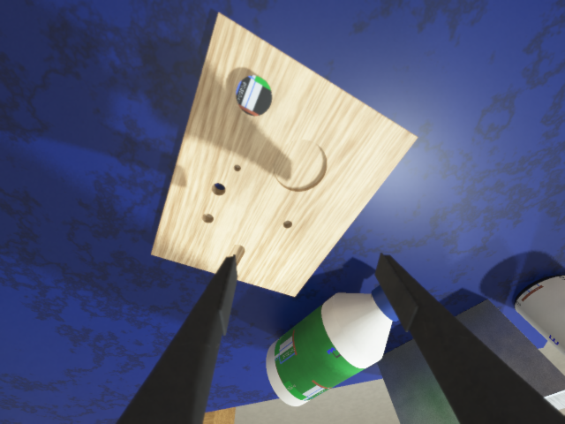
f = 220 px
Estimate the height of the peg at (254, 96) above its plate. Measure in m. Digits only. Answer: 0.011
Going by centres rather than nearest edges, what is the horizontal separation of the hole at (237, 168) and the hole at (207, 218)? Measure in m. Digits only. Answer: 0.047
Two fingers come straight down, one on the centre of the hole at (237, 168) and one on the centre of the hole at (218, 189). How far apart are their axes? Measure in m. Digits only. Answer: 0.021
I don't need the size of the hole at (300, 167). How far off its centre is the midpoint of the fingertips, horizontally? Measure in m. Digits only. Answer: 0.027
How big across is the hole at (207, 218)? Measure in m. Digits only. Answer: 0.009
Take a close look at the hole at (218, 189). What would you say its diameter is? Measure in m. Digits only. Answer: 0.010
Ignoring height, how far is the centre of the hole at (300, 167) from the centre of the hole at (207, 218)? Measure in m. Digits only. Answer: 0.079
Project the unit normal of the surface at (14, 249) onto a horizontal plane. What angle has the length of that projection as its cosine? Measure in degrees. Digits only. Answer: 90
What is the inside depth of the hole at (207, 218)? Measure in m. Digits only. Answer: 0.008
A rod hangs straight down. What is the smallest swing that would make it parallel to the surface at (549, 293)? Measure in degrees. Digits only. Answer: 0
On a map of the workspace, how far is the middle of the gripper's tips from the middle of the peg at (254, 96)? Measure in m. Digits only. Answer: 0.075
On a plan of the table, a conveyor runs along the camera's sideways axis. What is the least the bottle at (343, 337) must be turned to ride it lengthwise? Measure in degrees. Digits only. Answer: 52
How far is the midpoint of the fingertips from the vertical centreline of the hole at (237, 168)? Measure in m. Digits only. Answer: 0.048
